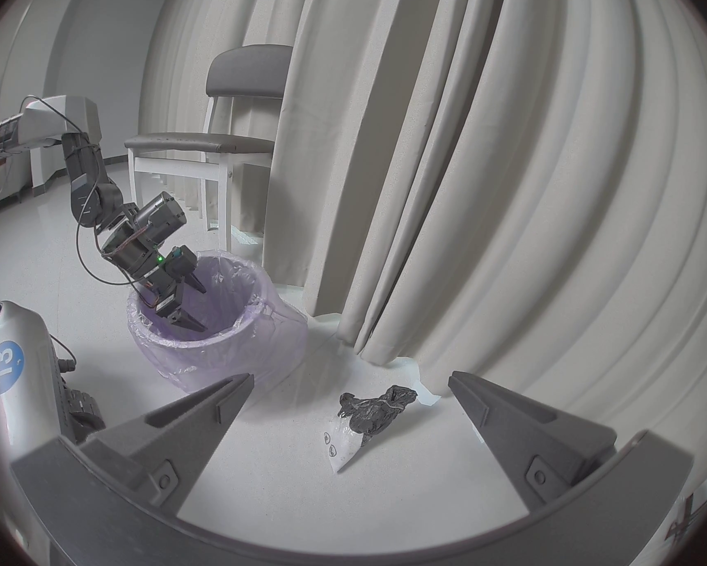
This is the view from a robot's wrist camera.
how about the surface at (409,247), is it farther than 60 cm from the camera
Return JSON. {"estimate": false}
quick q: the surface at (296,234) under 100 cm from the cam? Return JSON. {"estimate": true}
Can you tell how much farther the camera is from the surface at (242,86) than from the surface at (508,209) in centimeters? Return JSON. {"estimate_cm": 19}
How far back from the lens is the surface at (320,320) in centimeters? Return JSON. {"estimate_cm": 66}
Compute the depth of the surface at (442,327) in camera coordinates. I need it in centimeters. Return JSON. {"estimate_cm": 50}
Compute the depth of the surface at (298,159) in camera coordinates. I need it in centimeters. Return JSON. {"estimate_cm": 47}
Let me check the distance from the surface at (508,209) to the surface at (409,247). I need it in centimeters. Return JSON. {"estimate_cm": 21}
